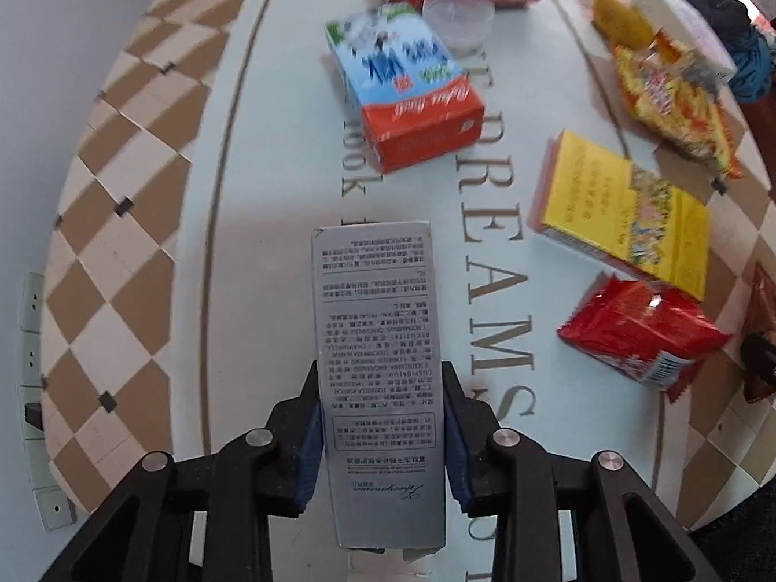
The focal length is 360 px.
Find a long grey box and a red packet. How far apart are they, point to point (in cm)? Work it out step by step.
Long grey box: pixel (375, 343), depth ~ 9.1 cm
Red packet: pixel (644, 337), depth ~ 12.2 cm
Offset across the image ~ 11.8 cm
Depth offset = 12.2 - 9.1 = 3.1 cm
Straight-line distance = sqrt(offset across the image**2 + depth offset**2) = sqrt(11.8**2 + 3.1**2) = 12.2 cm
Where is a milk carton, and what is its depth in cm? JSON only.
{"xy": [407, 88], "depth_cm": 14.3}
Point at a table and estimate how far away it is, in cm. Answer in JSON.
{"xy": [263, 175], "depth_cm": 16.9}
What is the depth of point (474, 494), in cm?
6.1
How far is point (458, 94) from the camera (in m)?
0.141
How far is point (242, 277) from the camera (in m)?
0.159
